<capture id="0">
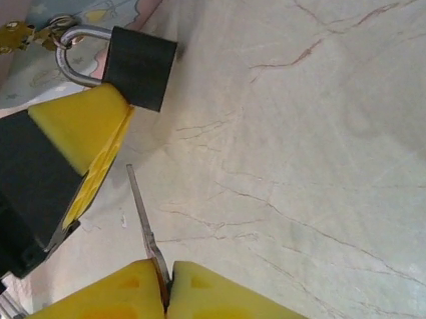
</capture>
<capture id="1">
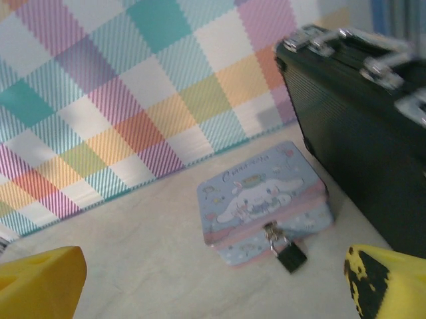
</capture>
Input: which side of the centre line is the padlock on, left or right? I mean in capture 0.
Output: left
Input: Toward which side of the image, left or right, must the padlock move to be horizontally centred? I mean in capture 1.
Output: left
